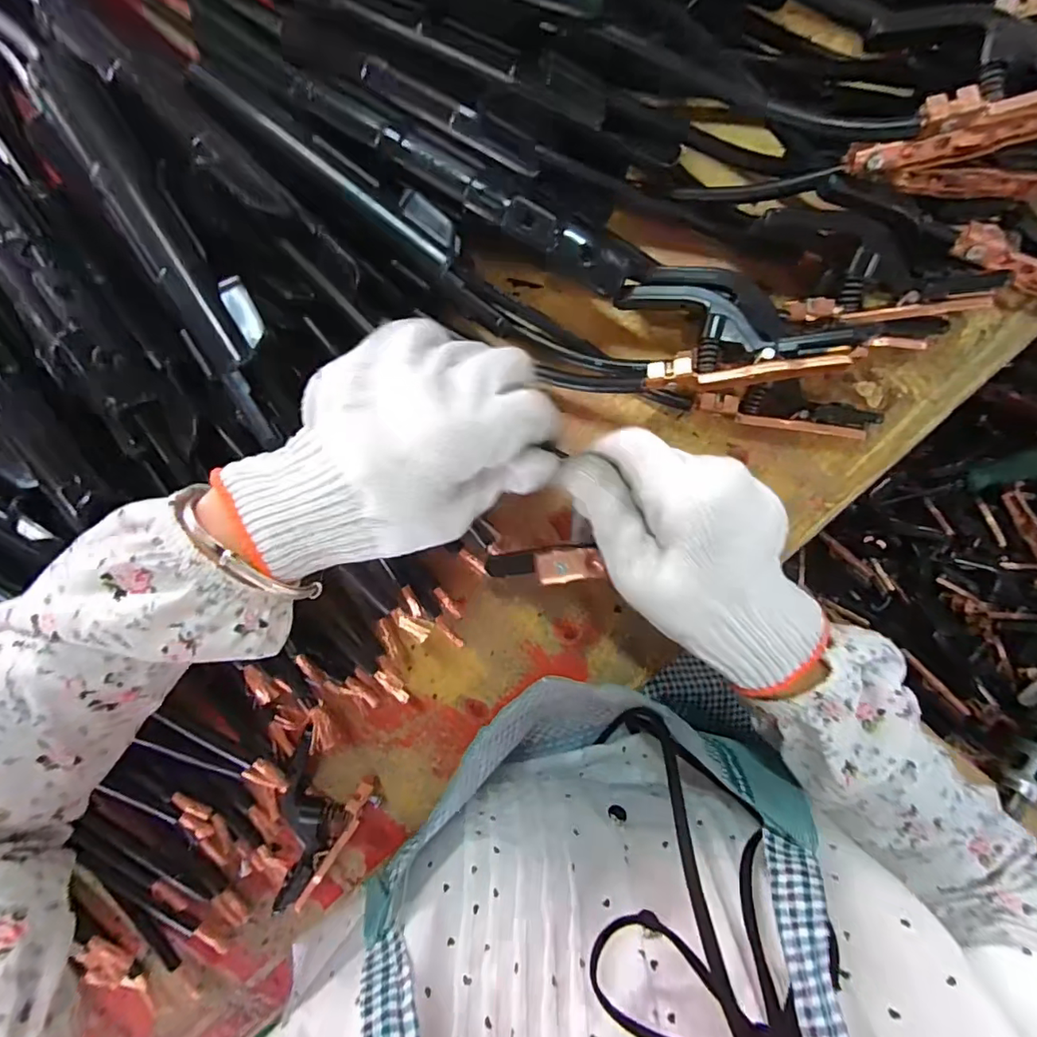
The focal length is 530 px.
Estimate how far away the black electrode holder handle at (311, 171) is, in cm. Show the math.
Edges: (194, 64), (452, 267)
Actual size ≈ 16.7 cm
Apparent size = √((452 − 194)² + (267 − 64)²) = 328 px
Depth = focal length × actual size / apparent size = 530 × 16.7 / 328 = 27.0 cm
